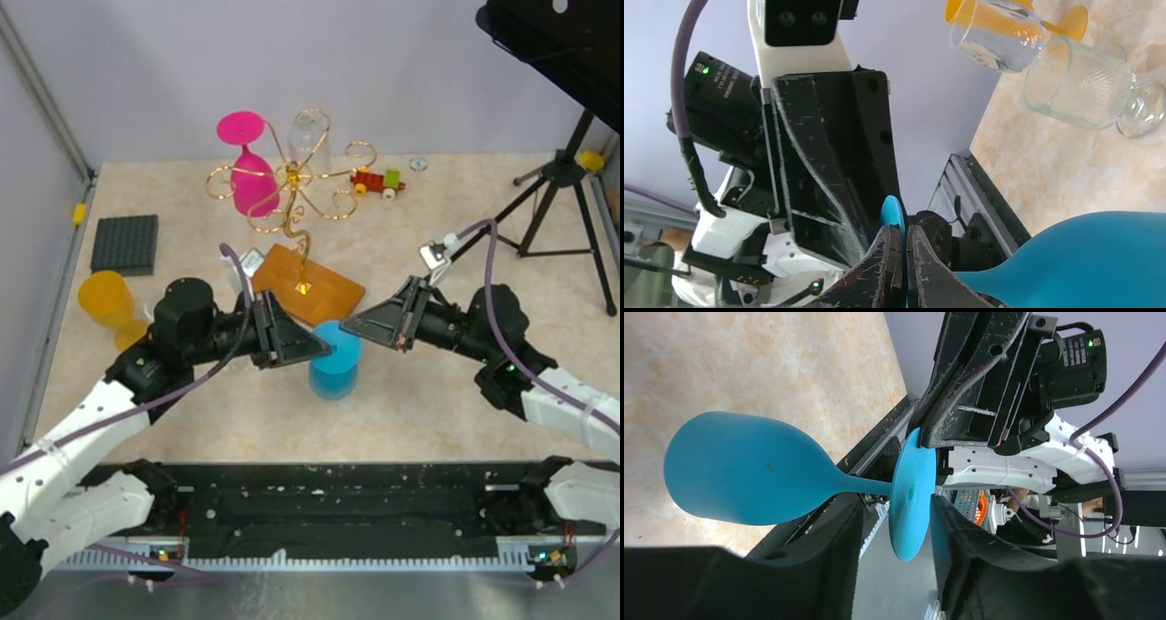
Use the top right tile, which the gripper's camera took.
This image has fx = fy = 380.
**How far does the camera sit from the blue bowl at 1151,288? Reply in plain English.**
In camera coordinates, the blue bowl at 1151,288 has a depth of 6.0 inches.

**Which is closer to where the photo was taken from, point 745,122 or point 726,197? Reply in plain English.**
Of point 745,122 and point 726,197, the shallower in depth is point 745,122.

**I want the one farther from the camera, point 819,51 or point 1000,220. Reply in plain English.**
In terms of distance to the camera, between point 819,51 and point 1000,220 the larger belongs to point 1000,220.

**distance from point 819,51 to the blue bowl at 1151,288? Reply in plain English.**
The direct distance between point 819,51 and the blue bowl at 1151,288 works out to 8.4 inches.

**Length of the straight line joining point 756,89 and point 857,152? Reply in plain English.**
The vector from point 756,89 to point 857,152 has a length of 4.3 inches.

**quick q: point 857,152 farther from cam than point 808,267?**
no

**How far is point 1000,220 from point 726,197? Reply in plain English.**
The Euclidean distance from point 1000,220 to point 726,197 measures 15.1 inches.

